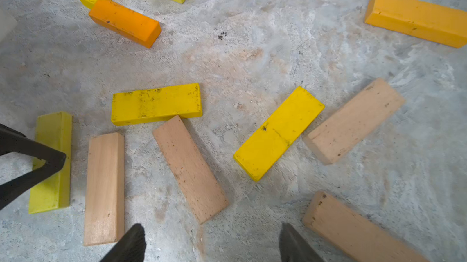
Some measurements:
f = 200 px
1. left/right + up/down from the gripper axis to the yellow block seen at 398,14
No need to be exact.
0.19 metres right; 0.09 metres up.
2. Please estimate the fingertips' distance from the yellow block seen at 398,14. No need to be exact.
0.27 metres.
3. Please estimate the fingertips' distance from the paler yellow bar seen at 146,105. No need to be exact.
0.14 metres.
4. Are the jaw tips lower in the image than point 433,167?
Yes.
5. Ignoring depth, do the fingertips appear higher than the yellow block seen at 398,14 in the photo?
No.
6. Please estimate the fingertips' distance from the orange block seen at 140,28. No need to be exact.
0.21 metres.
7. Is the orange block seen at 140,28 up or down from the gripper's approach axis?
Up.
